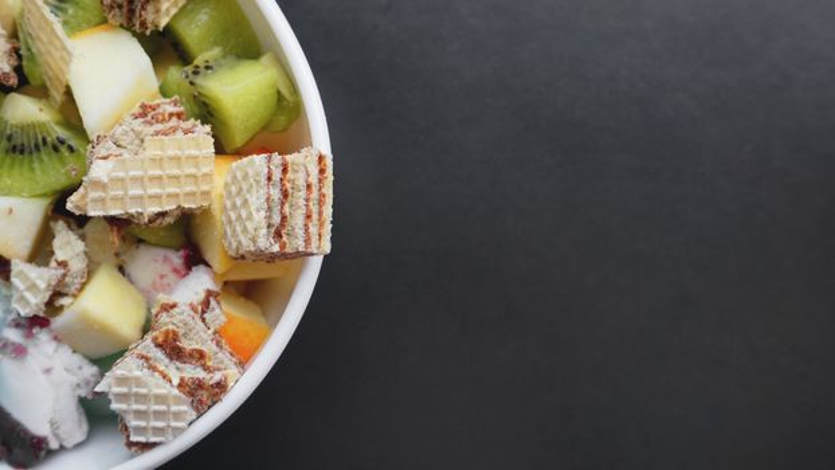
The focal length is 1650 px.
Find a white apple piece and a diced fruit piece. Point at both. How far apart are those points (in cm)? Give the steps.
White apple piece: at (109, 77), depth ≈ 28.9 cm
Diced fruit piece: at (214, 220), depth ≈ 29.3 cm
Difference across the image ≈ 3.1 cm
Depth difference = 29.3 − 28.9 = 0.4 cm
Distance = √(difference across the image² + depth difference²) = √(3.1² + 0.4²) = 3.1 cm
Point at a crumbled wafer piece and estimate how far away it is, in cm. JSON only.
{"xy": [172, 371], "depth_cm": 28.8}
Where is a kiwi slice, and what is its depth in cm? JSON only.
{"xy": [227, 94], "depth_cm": 29.0}
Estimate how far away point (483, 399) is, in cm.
36.4
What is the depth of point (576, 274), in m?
0.36
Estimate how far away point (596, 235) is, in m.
0.36
